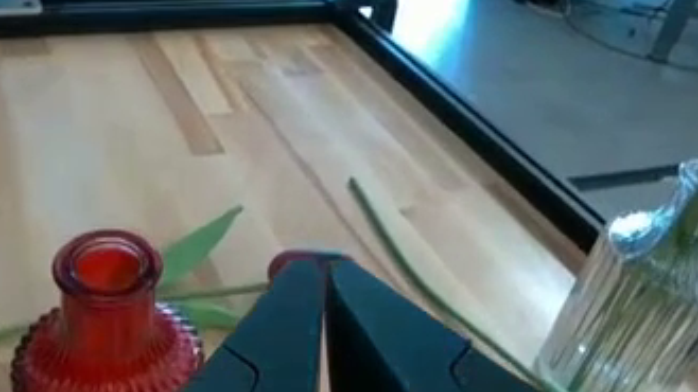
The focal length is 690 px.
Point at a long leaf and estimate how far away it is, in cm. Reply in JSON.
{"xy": [192, 248], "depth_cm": 36.0}
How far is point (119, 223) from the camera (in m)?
0.400
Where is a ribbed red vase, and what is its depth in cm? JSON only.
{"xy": [111, 350], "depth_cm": 19.2}
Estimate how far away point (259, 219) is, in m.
0.418
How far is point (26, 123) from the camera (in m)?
0.473
